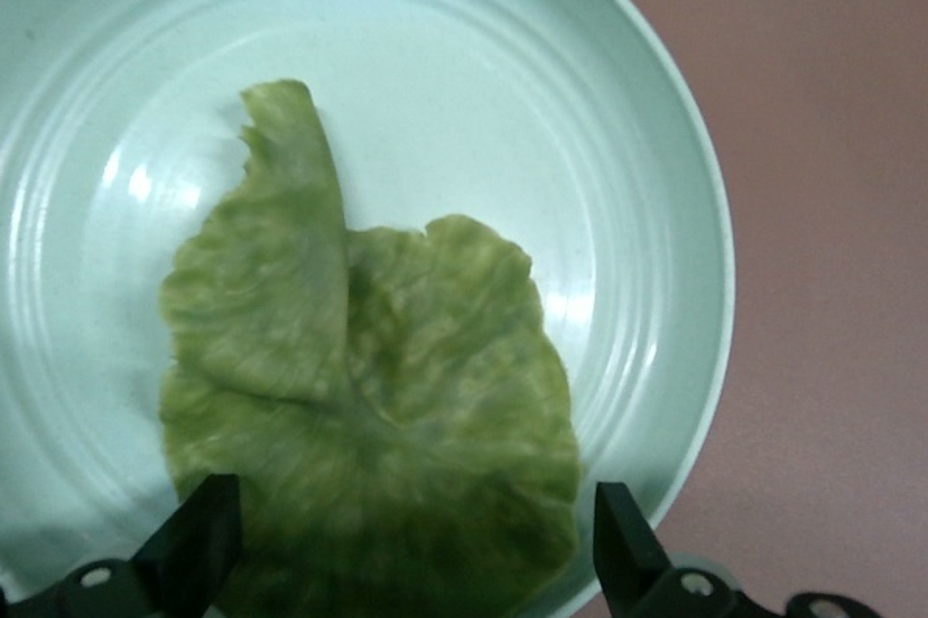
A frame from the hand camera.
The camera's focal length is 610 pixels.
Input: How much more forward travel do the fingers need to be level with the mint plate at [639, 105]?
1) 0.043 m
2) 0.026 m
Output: 1) 0.043 m
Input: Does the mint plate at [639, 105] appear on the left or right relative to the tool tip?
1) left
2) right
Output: 2) right
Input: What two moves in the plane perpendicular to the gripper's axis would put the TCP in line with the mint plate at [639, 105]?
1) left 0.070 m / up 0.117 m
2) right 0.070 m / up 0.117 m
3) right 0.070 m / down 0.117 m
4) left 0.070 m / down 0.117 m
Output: 2) right 0.070 m / up 0.117 m
